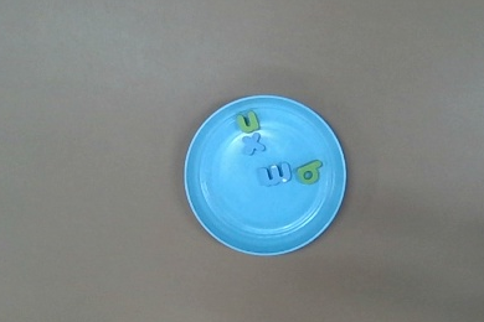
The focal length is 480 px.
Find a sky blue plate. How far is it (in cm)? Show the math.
Pixel: (253, 217)
Edge pixels: (184, 175), (346, 175)
Apparent size = 346 - 184 = 162 px
Physical size ≈ 20.2 cm
Depth = focal length × physical size / apparent size = 480 × 20.2 / 162 = 59.9 cm
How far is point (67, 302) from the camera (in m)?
0.653
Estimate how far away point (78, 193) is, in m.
0.629
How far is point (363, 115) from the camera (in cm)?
60.5
